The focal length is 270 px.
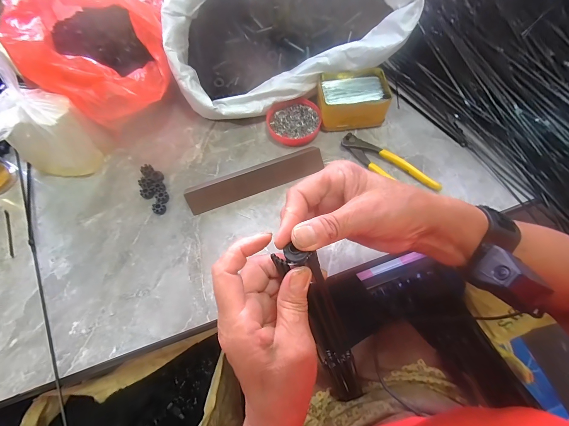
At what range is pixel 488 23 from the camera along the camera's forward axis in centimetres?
48.3

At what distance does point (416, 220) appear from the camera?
0.210 meters

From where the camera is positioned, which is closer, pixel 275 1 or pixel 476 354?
pixel 275 1

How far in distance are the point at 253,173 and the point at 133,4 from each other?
345 mm

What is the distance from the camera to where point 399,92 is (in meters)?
0.510

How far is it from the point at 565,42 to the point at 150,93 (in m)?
0.678

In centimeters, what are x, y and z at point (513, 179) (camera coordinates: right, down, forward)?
(35.2, -5.2, 41.7)

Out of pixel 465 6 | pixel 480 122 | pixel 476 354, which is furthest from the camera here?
pixel 476 354

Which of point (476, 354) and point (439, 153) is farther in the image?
point (476, 354)

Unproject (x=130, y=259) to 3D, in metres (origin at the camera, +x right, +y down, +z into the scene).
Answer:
(-0.221, 0.067, 0.390)

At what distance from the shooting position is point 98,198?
43.7 centimetres

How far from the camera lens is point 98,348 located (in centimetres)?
34.3

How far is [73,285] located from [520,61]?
0.778 m

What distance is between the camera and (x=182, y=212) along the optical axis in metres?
0.419

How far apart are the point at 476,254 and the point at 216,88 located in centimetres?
45.4

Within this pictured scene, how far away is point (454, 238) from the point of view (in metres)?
0.233

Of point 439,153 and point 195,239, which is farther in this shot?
point 439,153

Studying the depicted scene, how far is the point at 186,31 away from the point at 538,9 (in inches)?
23.46

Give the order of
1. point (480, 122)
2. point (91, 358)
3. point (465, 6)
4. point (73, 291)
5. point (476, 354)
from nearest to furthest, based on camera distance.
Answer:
point (91, 358)
point (73, 291)
point (480, 122)
point (465, 6)
point (476, 354)

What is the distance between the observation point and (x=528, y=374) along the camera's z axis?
0.975 m

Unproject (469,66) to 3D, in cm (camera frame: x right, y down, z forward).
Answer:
(31.0, -24.6, 45.3)

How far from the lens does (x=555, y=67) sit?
440 millimetres

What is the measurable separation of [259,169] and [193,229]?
0.456 feet
